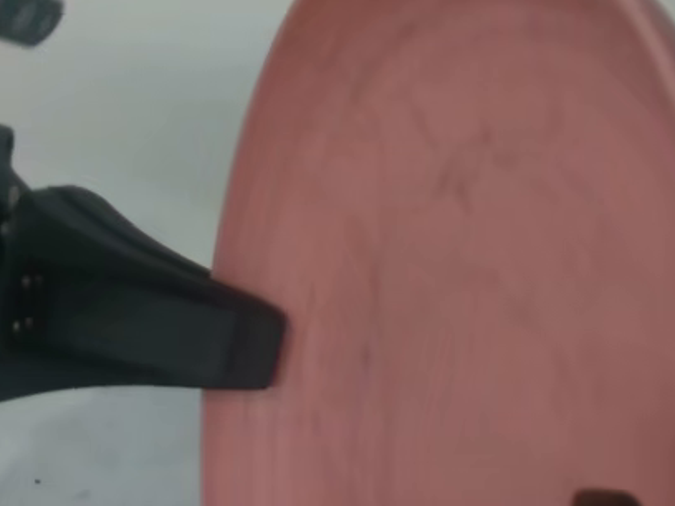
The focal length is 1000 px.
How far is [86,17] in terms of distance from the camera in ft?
2.498

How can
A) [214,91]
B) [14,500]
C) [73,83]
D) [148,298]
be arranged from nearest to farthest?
1. [148,298]
2. [14,500]
3. [214,91]
4. [73,83]

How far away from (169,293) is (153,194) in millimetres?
343

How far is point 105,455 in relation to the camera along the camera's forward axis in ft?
1.706

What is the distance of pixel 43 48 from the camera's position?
0.770 metres

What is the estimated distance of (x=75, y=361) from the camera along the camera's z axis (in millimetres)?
284

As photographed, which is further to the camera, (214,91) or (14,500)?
(214,91)

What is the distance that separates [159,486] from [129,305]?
0.233 metres

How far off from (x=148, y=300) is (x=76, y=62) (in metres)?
0.496

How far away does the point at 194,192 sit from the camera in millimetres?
596

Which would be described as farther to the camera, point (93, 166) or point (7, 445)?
point (93, 166)

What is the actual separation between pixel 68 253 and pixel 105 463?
0.266 metres

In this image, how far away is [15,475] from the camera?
1.790 ft

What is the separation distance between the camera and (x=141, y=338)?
28.1 centimetres

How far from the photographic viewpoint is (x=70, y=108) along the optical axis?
0.709 metres

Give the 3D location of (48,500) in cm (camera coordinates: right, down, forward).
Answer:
(-14.9, 12.8, 52.3)

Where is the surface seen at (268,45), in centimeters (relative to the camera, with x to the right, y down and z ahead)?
(-4.2, -12.8, 63.5)
